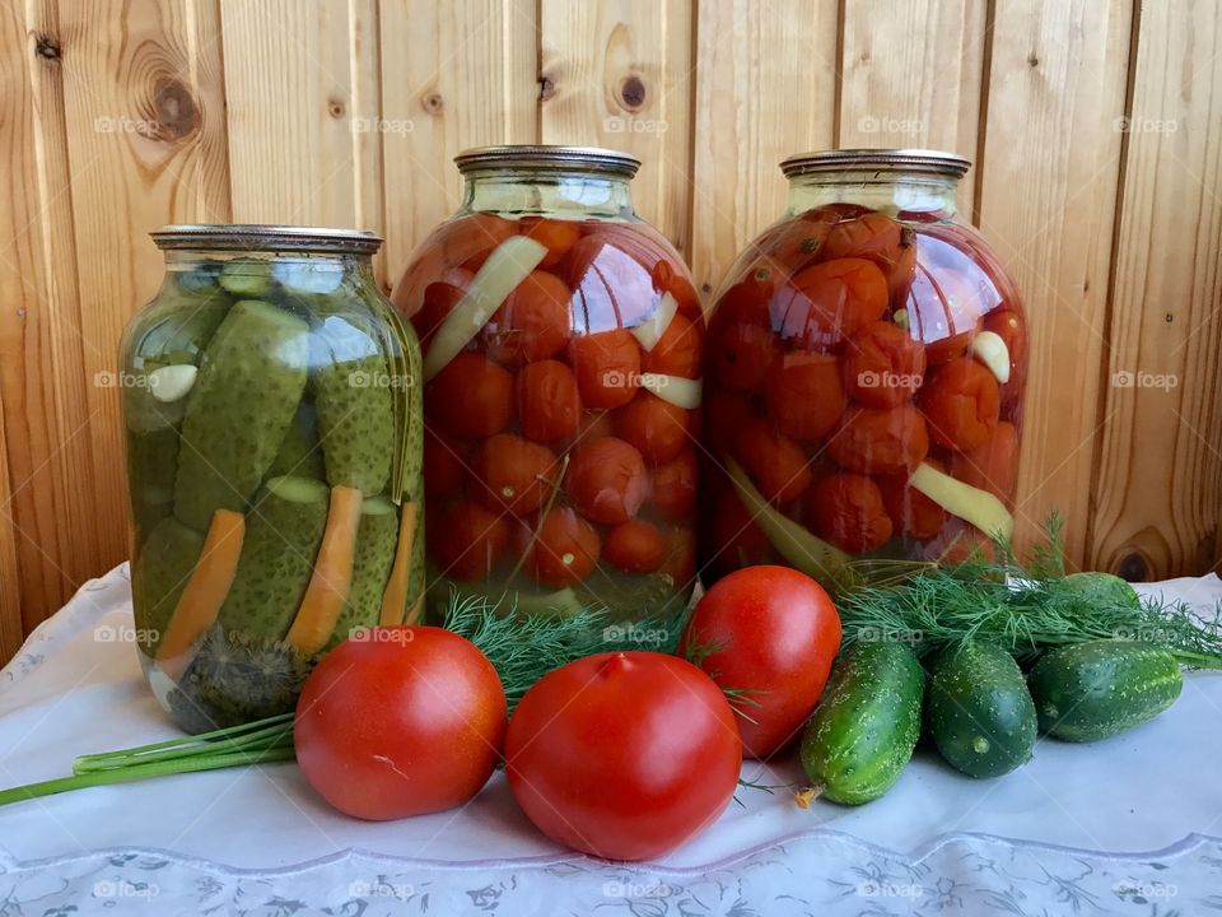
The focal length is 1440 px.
Operator: What is the direct line distance between the jar neck at (549, 194) and the large glass jar of pickled cucumber at (266, 462)?
Robot: 20.5 centimeters.
Operator: Compare the depth of the silver metal lid at (266, 238) and the jar neck at (549, 194); which is closer to the camera?
Robot: The silver metal lid.
Operator: distance from the silver metal lid at (266, 238) to the fresh red tomato at (623, 754)?
Robot: 26.4 centimeters.
